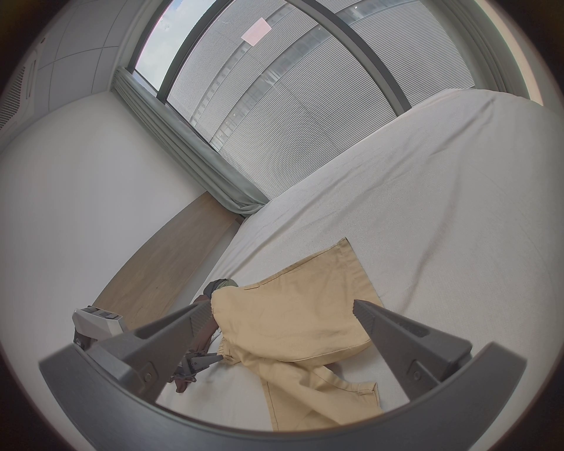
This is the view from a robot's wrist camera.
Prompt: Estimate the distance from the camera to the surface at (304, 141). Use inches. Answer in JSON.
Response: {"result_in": 41.9}

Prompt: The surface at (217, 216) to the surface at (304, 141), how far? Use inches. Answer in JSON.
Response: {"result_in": 38.0}

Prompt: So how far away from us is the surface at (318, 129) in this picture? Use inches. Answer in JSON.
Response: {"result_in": 38.8}

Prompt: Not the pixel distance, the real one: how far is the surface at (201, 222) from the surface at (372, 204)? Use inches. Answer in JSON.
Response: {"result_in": 47.9}

